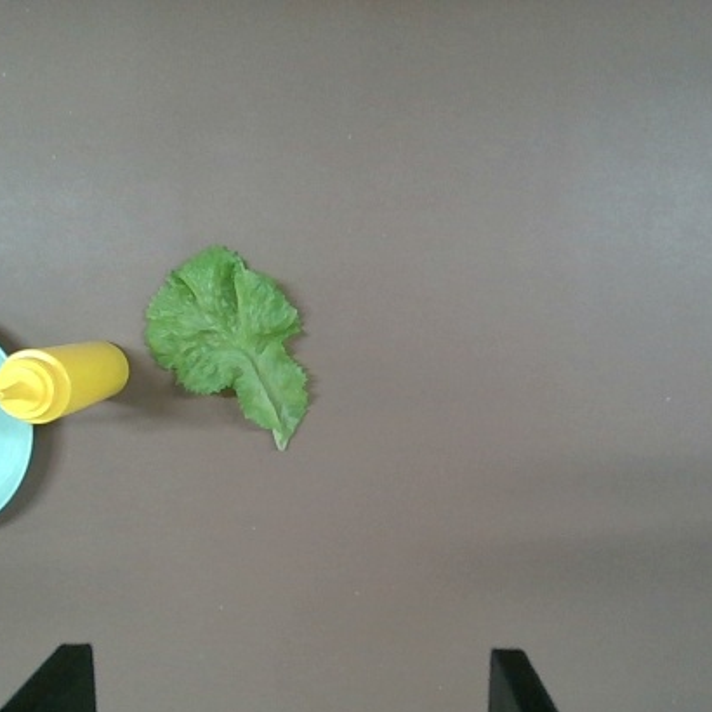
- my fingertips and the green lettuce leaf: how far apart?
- 416 millimetres.
